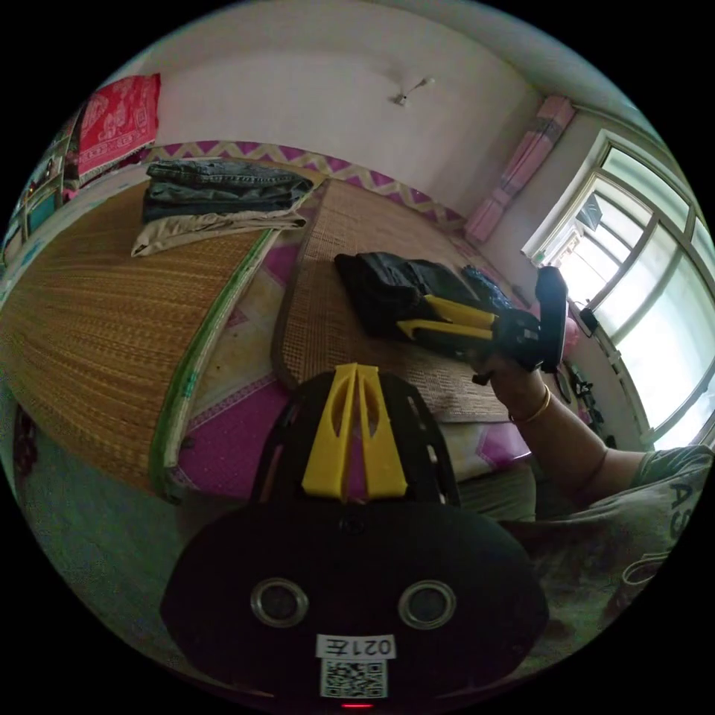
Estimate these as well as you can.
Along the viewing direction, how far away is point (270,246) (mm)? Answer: 486 millimeters
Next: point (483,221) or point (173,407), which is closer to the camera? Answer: point (173,407)
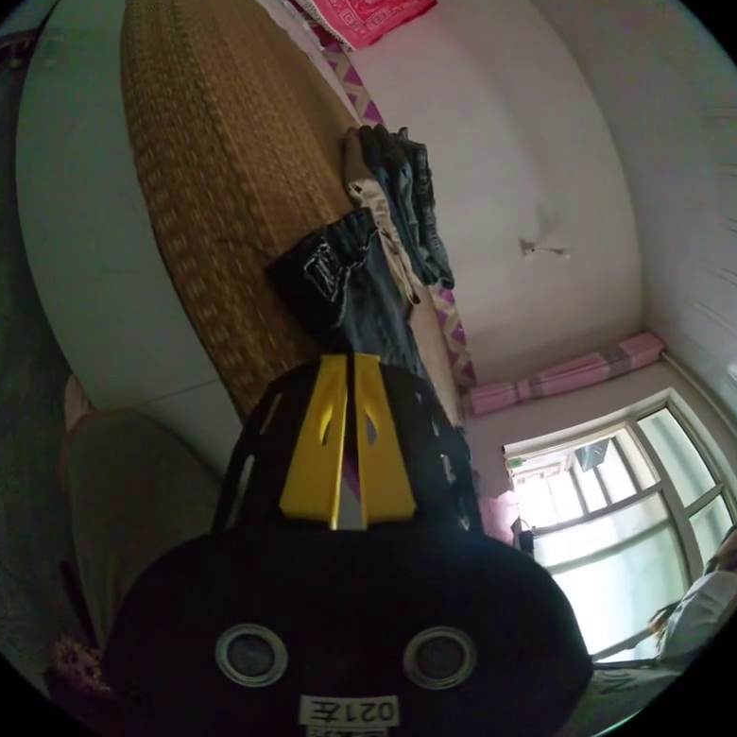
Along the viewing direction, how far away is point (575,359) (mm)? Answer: 2462 millimeters
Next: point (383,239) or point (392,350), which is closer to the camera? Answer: point (392,350)
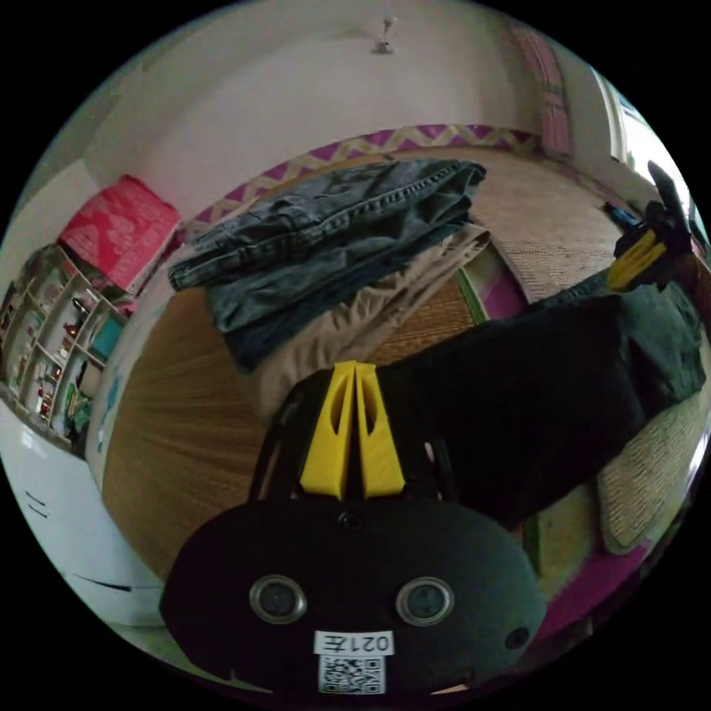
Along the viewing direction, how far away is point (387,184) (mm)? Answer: 205 millimeters
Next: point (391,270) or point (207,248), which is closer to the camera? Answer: point (207,248)
